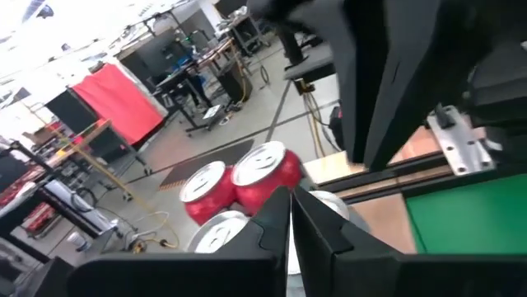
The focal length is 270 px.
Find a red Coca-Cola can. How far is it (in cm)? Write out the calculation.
Location: (268, 169)
Edges: (236, 192), (294, 153)
Size in pixels = sqrt((294 - 236)**2 + (192 - 153)**2) = 70 px
Actual size ~ 5.8 cm
Distance = focal length * actual size / size in pixels = 270 * 5.8 / 70 = 22.4 cm
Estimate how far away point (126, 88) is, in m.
4.742
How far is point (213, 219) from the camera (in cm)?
20.0
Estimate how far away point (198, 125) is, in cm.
406.1
